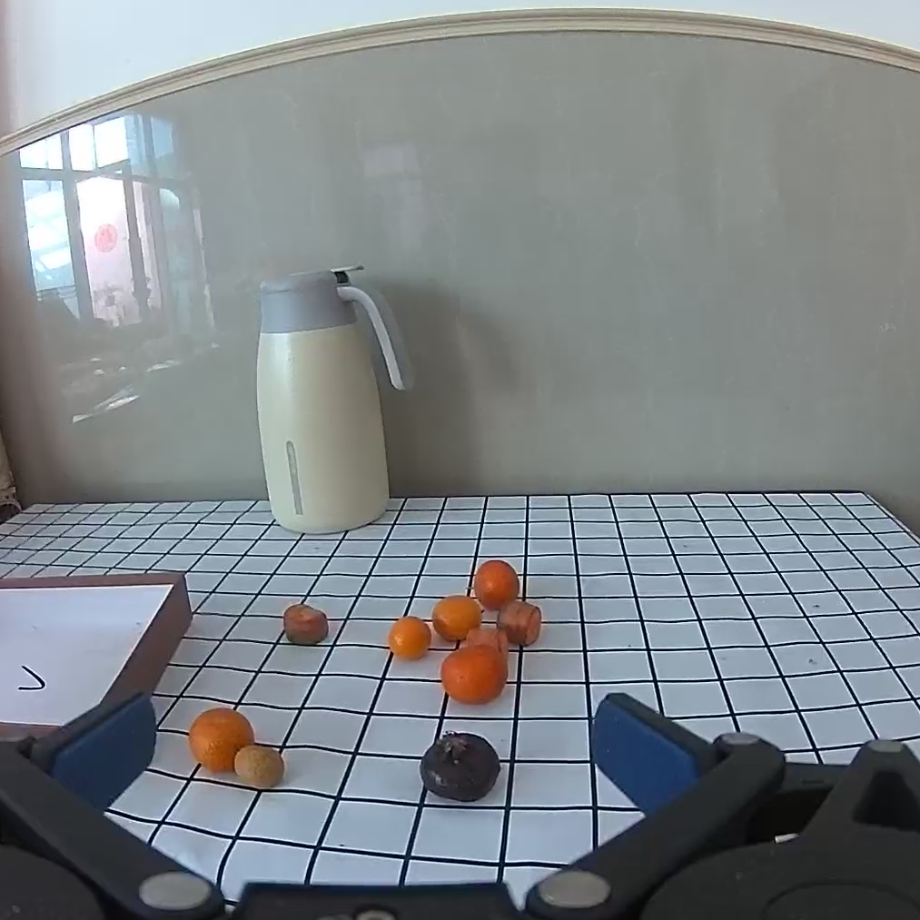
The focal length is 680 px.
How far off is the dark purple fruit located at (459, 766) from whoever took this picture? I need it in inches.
About 13.7 inches.

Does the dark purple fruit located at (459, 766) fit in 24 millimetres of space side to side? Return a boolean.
False

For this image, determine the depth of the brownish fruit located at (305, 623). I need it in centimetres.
About 51.7 centimetres.

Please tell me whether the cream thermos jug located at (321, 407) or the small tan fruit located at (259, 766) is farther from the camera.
The cream thermos jug.

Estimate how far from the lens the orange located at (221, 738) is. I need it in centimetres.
About 38.3 centimetres.

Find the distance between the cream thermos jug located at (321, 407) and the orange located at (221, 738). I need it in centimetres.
About 38.7 centimetres.

